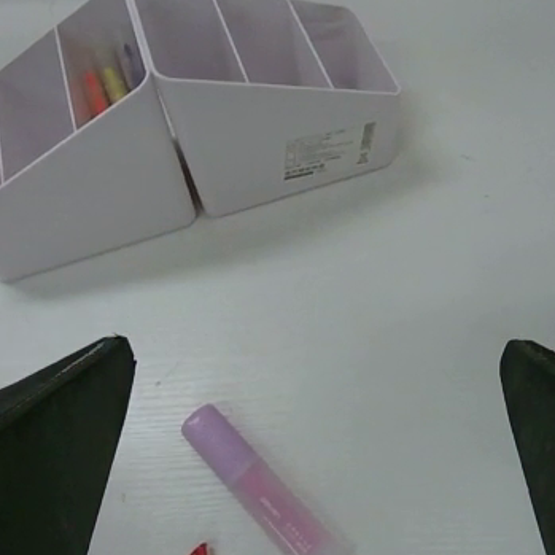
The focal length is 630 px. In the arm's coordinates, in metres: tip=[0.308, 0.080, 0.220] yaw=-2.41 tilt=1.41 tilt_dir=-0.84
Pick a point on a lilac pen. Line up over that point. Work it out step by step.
Lilac pen: at (283, 517)
Where the gripper would land: (339, 517)
Offset right in the picture ≈ -0.028 m
Offset up in the picture ≈ -0.002 m
Picture right, in the arm's axes = (cos(yaw), sin(yaw)) = (cos(-2.41), sin(-2.41)) = (-0.744, -0.668)
Picture up, in the arm's axes = (-sin(yaw), cos(yaw)) = (0.668, -0.744)
Move = offset right * picture right + offset up * picture up = -0.028 * (-0.744, -0.668) + (-0.002) * (0.668, -0.744) = (0.019, 0.020) m
Target = tip + move = (0.308, 0.080) + (0.019, 0.020) = (0.327, 0.100) m
Length of the move = sqrt(0.019^2 + 0.020^2) = 0.028 m
Lined up already (within 0.02 m)? 0.028 >= 0.02, so no
